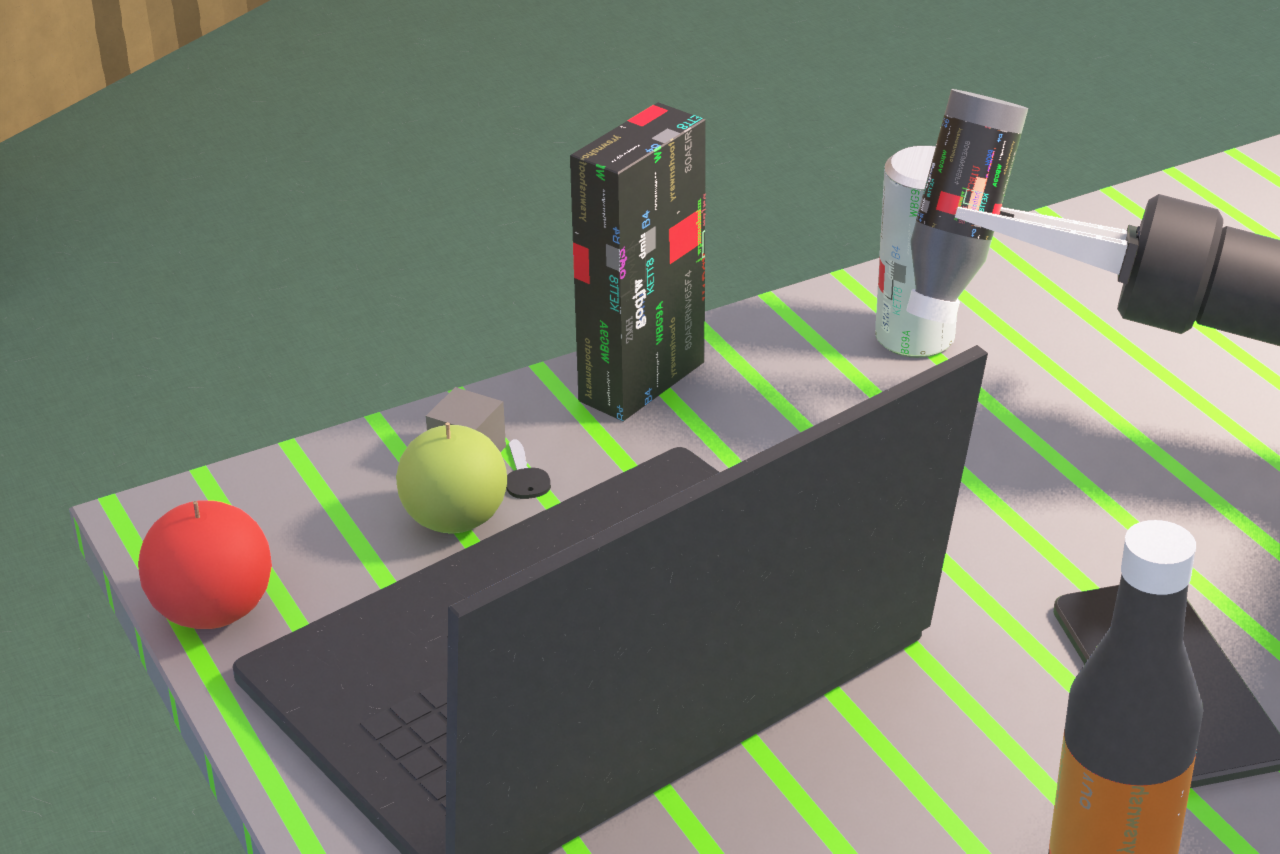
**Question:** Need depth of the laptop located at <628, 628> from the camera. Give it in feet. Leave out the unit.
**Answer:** 3.5

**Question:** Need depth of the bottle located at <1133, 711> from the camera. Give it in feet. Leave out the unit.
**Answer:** 3.3

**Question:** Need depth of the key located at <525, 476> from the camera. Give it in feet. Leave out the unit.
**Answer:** 4.6

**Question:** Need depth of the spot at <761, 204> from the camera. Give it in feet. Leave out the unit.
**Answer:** 11.7

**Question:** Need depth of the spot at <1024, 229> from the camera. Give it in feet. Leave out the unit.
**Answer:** 4.4

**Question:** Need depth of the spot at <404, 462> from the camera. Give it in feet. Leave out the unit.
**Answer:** 4.4

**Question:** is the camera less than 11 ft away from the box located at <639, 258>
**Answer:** Yes

